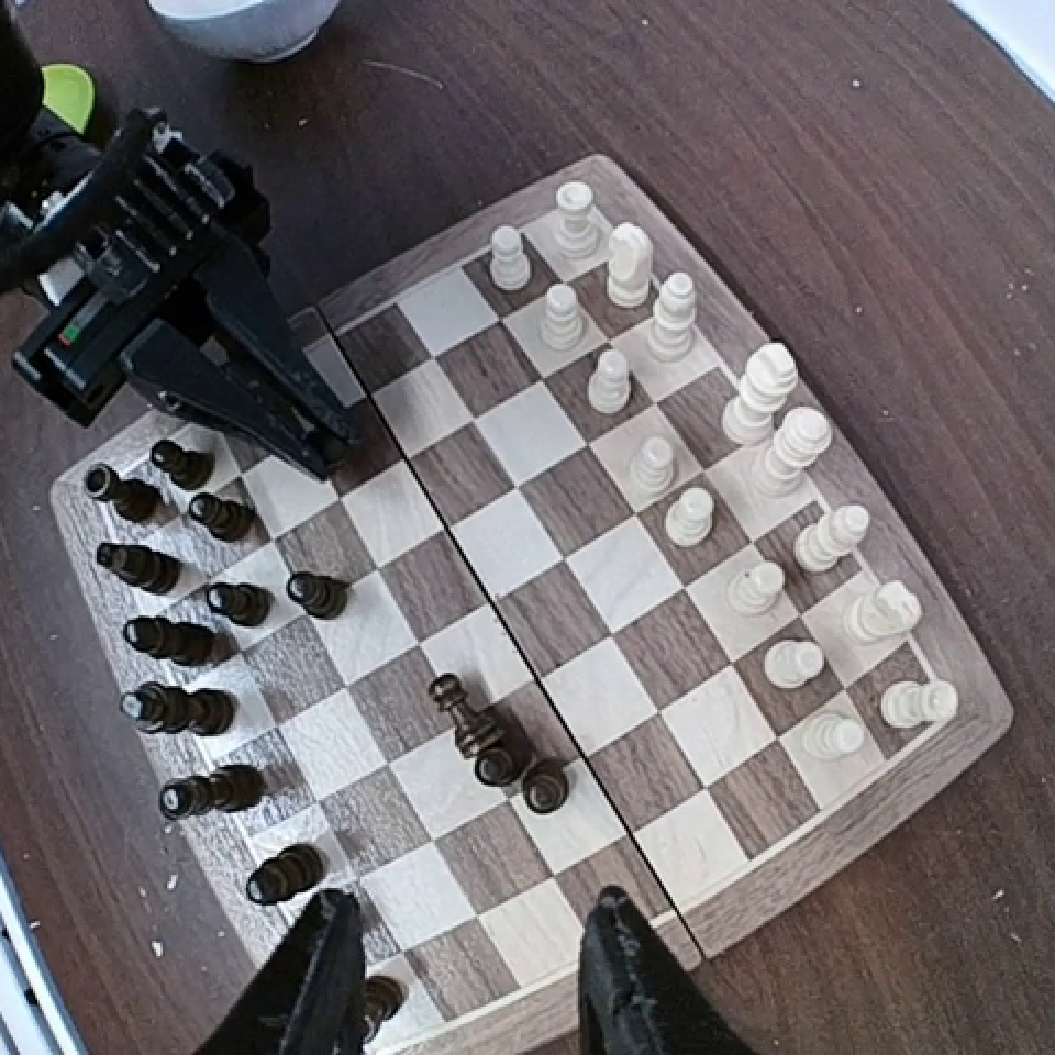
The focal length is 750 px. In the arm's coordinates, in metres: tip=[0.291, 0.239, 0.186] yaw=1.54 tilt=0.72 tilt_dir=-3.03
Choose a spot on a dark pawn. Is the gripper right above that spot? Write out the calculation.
Dark pawn: pixel (293, 873)
Where the gripper would land: (523, 818)
Error right in the image: about -0.073 m
Error up in the image: about -0.019 m
Image right, in the arm's axes = (cos(yaw), sin(yaw)) = (cos(1.54), sin(1.54)) = (0.031, 1.000)
Image up, in the arm's axes = (-sin(yaw), cos(yaw)) = (-1.000, 0.031)
Move = error right * image right + error up * image up = -0.073 * (0.031, 1.000) + (-0.019) * (-1.000, 0.031) = (0.017, -0.074) m
Target = tip + move = (0.291, 0.239) + (0.017, -0.074) = (0.308, 0.165) m
Distance to move = sqrt(0.017^2 + (-0.074)^2) = 0.076 m
Lined up (within 0.02 m)? 0.076 >= 0.02, so no
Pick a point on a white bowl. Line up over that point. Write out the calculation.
White bowl: pixel (258, 31)
Where the gripper would land: (523, 818)
Error right in the image: about -0.123 m
Error up in the image: about 0.377 m
Image right, in the arm's axes = (cos(yaw), sin(yaw)) = (cos(1.54), sin(1.54)) = (0.031, 1.000)
Image up, in the arm's axes = (-sin(yaw), cos(yaw)) = (-1.000, 0.031)
Move = error right * image right + error up * image up = -0.123 * (0.031, 1.000) + 0.377 * (-1.000, 0.031) = (-0.381, -0.111) m
Target = tip + move = (0.291, 0.239) + (-0.381, -0.111) = (-0.090, 0.128) m
Distance to move = sqrt((-0.381)^2 + (-0.111)^2) = 0.397 m
Lined up already (within 0.02 m)? 0.397 >= 0.02, so no
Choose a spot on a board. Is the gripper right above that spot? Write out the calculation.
Board: pixel (493, 537)
Where the gripper would land: (523, 818)
Error right in the image: about -0.008 m
Error up in the image: about 0.096 m
Image right, in the arm's axes = (cos(yaw), sin(yaw)) = (cos(1.54), sin(1.54)) = (0.031, 1.000)
Image up, in the arm's axes = (-sin(yaw), cos(yaw)) = (-1.000, 0.031)
Move = error right * image right + error up * image up = -0.008 * (0.031, 1.000) + 0.096 * (-1.000, 0.031) = (-0.096, -0.005) m
Target = tip + move = (0.291, 0.239) + (-0.096, -0.005) = (0.195, 0.234) m
Distance to move = sqrt((-0.096)^2 + (-0.005)^2) = 0.096 m
Lined up (within 0.02 m)? 0.096 >= 0.02, so no
